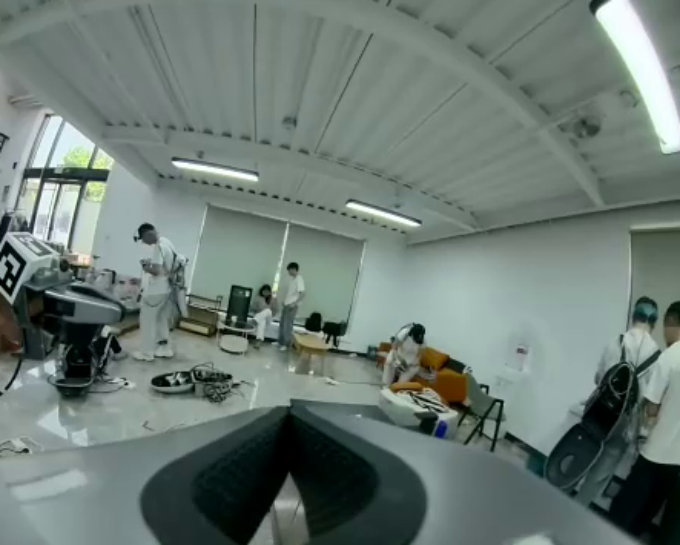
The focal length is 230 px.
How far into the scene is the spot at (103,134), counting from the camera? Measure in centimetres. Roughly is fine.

193

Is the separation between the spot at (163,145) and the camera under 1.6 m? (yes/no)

No.

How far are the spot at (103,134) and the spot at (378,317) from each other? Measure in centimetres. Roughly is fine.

638

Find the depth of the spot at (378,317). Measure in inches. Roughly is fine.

224

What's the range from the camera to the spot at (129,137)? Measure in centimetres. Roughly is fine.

210

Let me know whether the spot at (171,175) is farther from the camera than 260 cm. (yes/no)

Yes.

